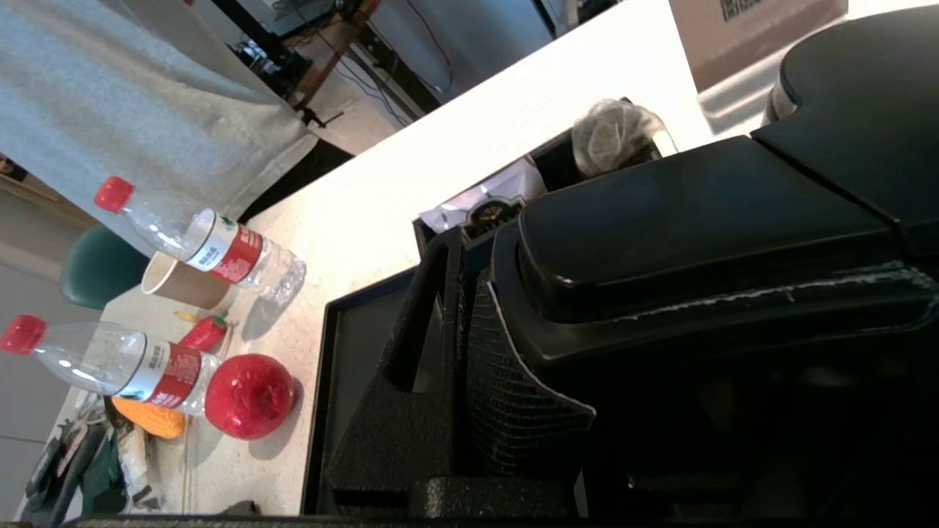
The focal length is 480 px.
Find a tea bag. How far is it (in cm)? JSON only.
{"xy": [612, 136], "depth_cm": 26.1}
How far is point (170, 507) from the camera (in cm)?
51.2
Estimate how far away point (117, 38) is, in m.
0.586
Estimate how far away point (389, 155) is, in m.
0.566
